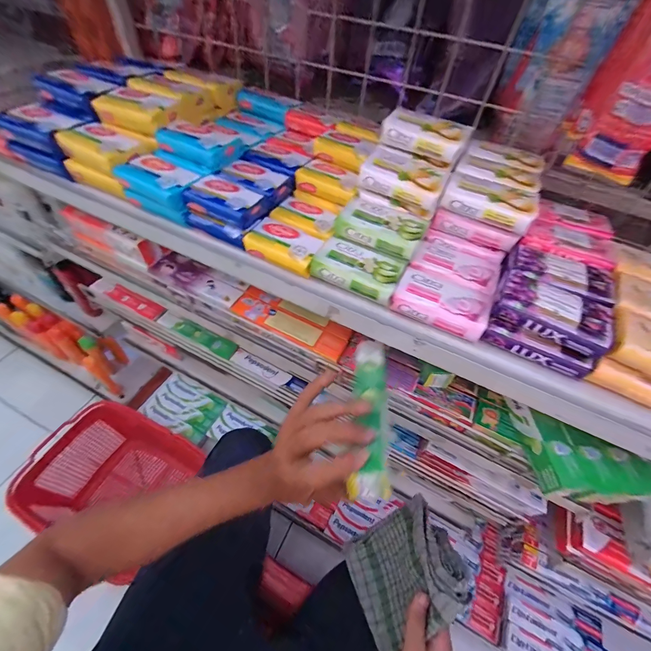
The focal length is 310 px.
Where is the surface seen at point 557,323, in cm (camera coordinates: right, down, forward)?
(17.8, -0.1, 24.1)

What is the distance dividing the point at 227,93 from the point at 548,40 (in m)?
0.369

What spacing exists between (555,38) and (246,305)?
17.35 inches

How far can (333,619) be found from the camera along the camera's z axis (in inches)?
18.55

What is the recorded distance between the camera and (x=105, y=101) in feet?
1.119

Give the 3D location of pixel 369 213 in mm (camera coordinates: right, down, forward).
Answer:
(43, -109, 304)

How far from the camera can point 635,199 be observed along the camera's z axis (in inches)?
14.27

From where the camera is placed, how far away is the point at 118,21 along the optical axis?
1.543 feet

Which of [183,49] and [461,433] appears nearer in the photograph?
[461,433]

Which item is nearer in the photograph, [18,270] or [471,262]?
[471,262]

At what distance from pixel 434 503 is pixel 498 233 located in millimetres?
528

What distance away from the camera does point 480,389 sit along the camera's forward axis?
37.1 cm

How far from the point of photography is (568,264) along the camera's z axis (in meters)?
0.286

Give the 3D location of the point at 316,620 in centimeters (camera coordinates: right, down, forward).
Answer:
(-1.4, 44.1, 47.1)

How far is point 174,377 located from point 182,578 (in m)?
0.612

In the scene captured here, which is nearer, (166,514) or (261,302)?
(166,514)

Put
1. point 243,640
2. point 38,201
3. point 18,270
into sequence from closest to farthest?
point 243,640, point 38,201, point 18,270

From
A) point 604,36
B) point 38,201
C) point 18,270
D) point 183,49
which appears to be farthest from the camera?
point 18,270

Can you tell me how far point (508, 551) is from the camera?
0.548m

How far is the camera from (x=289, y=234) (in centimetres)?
32.3

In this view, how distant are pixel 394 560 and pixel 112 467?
0.902 meters

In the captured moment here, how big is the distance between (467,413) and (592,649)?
745mm

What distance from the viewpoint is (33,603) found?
0.843 feet
